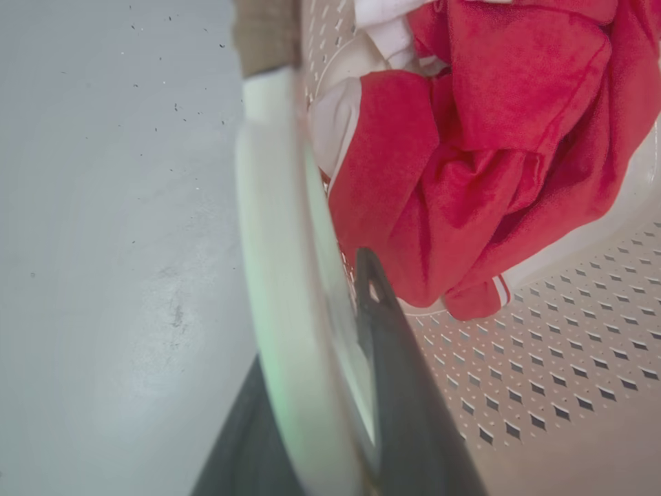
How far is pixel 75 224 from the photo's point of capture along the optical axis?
0.289 m

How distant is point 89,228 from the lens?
0.291 metres

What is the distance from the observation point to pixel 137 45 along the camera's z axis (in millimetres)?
252

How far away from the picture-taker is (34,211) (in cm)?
28.2

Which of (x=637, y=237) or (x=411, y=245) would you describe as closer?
(x=411, y=245)

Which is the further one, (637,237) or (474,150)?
(637,237)

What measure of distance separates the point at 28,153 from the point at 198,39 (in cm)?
16.2

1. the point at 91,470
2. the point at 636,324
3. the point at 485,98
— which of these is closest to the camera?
the point at 485,98

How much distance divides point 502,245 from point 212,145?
232 millimetres

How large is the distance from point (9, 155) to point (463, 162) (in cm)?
33.8

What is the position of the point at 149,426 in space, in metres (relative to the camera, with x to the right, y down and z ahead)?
(-0.146, 0.144, 0.279)

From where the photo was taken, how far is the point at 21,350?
0.319m

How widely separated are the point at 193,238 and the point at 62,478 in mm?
225

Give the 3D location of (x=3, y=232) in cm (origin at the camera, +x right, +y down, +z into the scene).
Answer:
(-27.3, -1.3, 28.5)

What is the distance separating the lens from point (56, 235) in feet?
0.952

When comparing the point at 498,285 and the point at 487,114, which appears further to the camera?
the point at 498,285

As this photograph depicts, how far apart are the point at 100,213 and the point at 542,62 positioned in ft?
1.070

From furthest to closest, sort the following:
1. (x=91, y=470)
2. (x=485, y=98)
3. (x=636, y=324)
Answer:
(x=91, y=470) → (x=636, y=324) → (x=485, y=98)

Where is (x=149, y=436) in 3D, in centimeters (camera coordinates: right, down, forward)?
(-14.5, 15.1, 27.8)

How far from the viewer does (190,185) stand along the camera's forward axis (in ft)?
0.952

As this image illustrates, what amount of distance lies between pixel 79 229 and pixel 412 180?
0.919 feet

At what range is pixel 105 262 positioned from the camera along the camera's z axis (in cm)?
30.1

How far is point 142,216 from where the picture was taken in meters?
0.293
